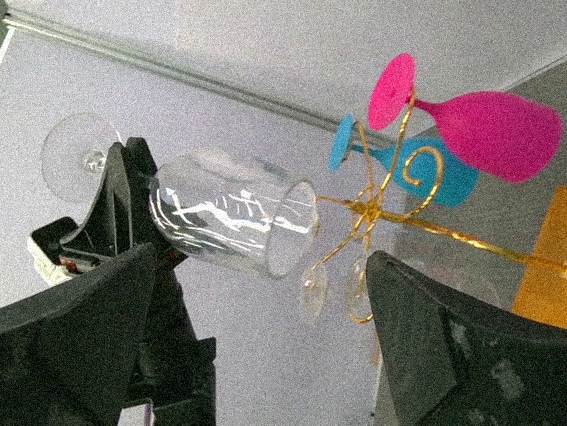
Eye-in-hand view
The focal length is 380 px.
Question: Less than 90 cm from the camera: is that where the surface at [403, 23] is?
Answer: Yes.

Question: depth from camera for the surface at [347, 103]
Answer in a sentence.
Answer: In this image, the depth of the surface at [347, 103] is roughly 87.1 cm.

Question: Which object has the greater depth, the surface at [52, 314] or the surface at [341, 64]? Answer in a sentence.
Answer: Of the surface at [52, 314] and the surface at [341, 64], the more remote from the camera is the surface at [341, 64].

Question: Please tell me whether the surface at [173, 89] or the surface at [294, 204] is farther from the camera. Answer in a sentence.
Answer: Of the surface at [173, 89] and the surface at [294, 204], the more distant from the viewpoint is the surface at [173, 89].

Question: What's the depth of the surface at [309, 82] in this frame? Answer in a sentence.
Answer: The image puts the surface at [309, 82] at a depth of 82.5 cm.

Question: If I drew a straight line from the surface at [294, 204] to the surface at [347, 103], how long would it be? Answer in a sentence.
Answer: The actual distance between the surface at [294, 204] and the surface at [347, 103] is close to 72.9 cm.

